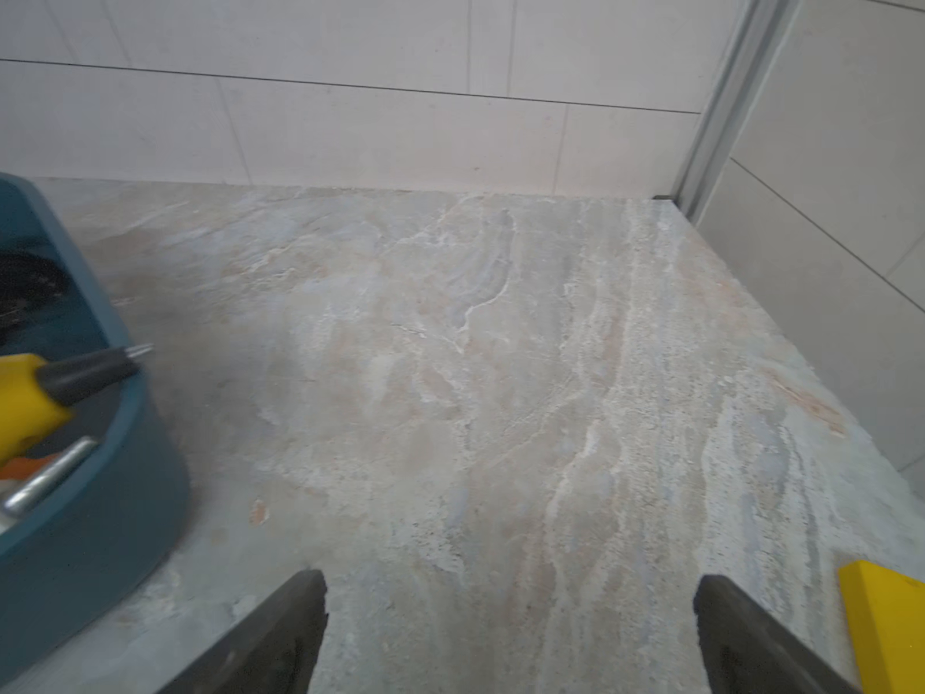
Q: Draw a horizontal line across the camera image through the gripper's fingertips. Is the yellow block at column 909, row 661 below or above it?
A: In the camera image, the yellow block at column 909, row 661 is below the gripper's fingertips.
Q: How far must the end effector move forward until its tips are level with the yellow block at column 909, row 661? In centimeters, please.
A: Around 2.6 centimeters forward.
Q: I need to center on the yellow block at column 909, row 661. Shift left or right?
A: My answer: right.
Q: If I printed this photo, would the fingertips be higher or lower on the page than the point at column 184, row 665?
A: In the photo, the fingertips appear higher than the point at column 184, row 665.
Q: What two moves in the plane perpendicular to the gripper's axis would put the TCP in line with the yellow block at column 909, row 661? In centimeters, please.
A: It's 15.4 centimeters right and 7.3 centimeters down in the gripper's frame.
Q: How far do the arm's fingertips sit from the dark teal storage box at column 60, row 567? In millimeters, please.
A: About 135 millimeters.
